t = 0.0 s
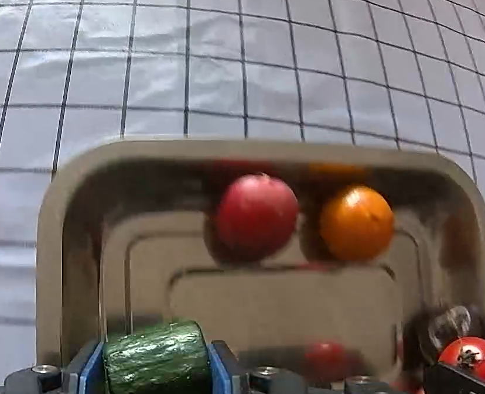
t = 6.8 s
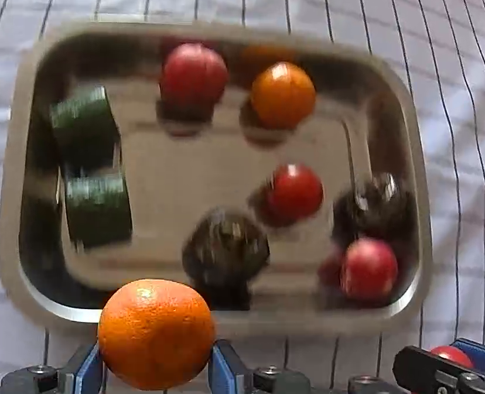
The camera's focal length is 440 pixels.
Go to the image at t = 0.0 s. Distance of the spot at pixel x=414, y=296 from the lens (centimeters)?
25.4 cm.
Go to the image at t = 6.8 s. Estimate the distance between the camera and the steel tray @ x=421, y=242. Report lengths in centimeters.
Close to 26.7 cm.
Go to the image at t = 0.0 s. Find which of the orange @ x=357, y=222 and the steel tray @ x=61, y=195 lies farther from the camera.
The orange.
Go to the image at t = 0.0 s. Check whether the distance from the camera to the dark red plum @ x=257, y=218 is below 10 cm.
no
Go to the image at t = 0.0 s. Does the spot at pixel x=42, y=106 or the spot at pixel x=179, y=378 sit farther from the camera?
Looks like the spot at pixel x=42, y=106.
